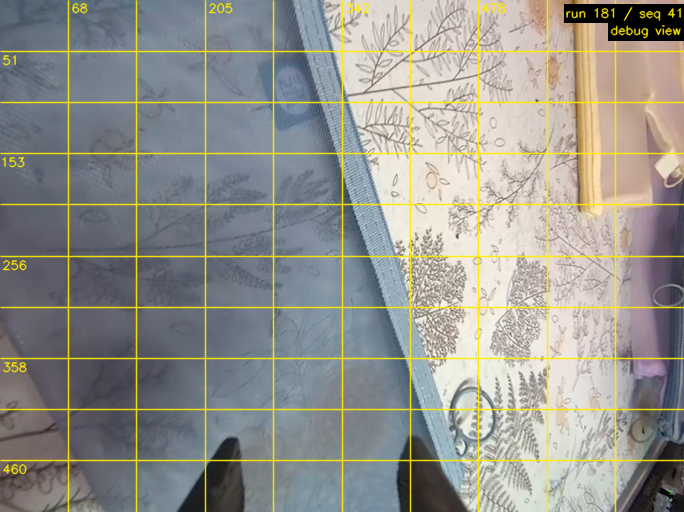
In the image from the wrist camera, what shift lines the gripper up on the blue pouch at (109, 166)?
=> left by 5.7 centimeters and up by 5.1 centimeters
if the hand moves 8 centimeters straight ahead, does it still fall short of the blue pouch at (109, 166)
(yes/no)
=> no
